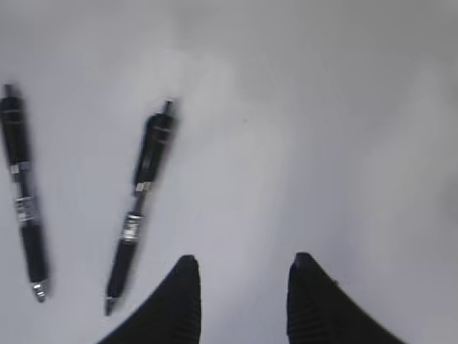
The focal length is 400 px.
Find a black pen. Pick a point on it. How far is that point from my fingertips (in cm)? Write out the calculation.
Where the fingertips would meet: at (241, 265), depth ≈ 12.1 cm
Black pen: at (11, 108), depth ≈ 26.6 cm
Ahead = object depth - fingertip depth = 26.6 - 12.1 = 14.5 cm
Right of the fingertips ≈ -15.2 cm
Down from the fingertips ≈ -7.3 cm
Straight-line distance = √(ahead² + right² + down²) = √(14.5² + (-15.2)² + (-7.3)²) = 22.2 cm
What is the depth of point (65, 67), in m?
0.265
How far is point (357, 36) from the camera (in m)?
0.232
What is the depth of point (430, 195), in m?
0.235
